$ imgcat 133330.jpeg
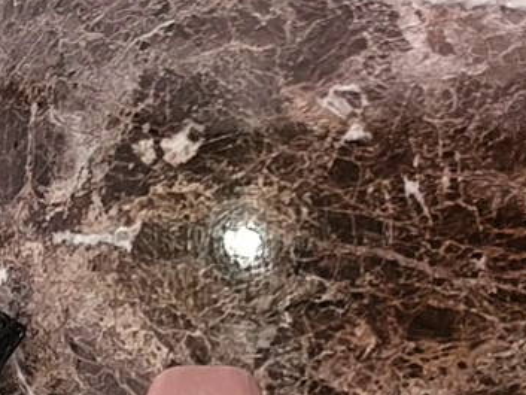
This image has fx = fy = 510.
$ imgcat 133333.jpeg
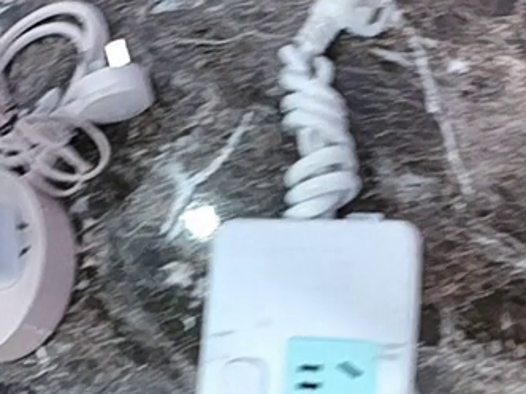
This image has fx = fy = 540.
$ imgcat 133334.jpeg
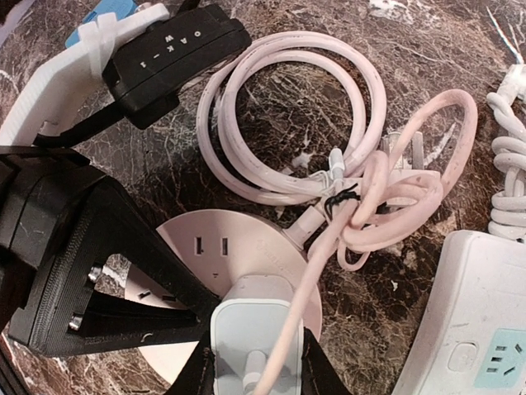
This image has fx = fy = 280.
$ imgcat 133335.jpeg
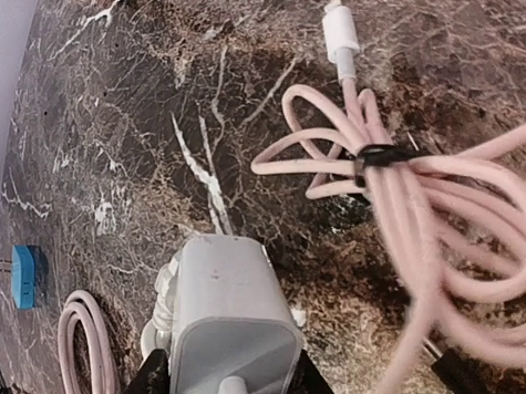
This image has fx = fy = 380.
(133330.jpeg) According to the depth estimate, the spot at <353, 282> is 0.13 metres from the camera.
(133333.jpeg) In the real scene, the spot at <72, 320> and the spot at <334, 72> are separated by 0.17 metres, point to point.
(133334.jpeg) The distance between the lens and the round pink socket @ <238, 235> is 0.12 metres.
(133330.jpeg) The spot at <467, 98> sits 0.12 metres from the camera.
